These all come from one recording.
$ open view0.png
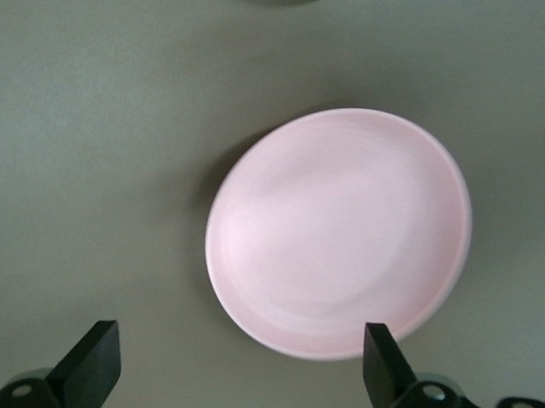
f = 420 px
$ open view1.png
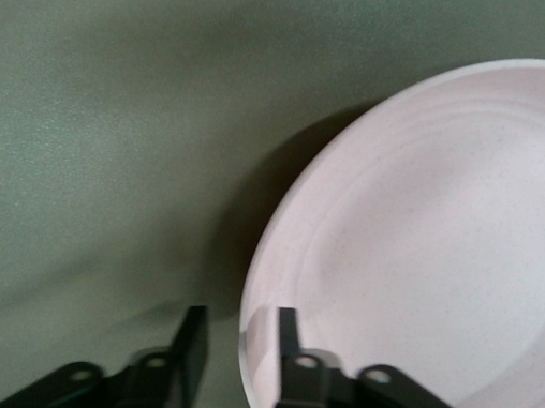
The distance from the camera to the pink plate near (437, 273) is 18.1 cm.
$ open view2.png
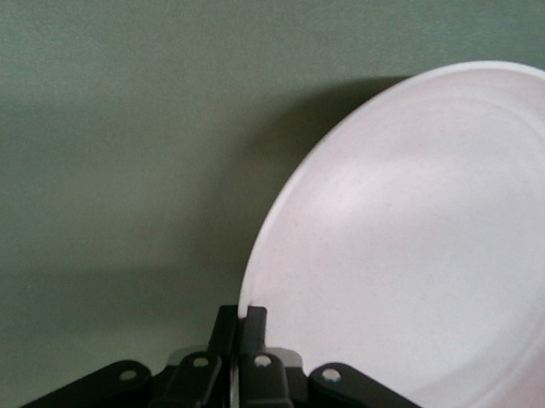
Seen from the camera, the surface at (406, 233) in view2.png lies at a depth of 18.5 cm.
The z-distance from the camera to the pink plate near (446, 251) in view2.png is 19.2 cm.
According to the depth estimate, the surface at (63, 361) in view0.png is 12.0 cm from the camera.
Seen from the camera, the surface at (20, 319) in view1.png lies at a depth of 15.7 cm.
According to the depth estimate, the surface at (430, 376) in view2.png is 20.6 cm from the camera.
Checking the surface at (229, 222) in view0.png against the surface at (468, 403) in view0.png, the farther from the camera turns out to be the surface at (229, 222) in view0.png.
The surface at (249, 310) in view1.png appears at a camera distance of 14.9 cm.
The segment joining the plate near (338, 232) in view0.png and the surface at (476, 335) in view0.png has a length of 17.5 cm.
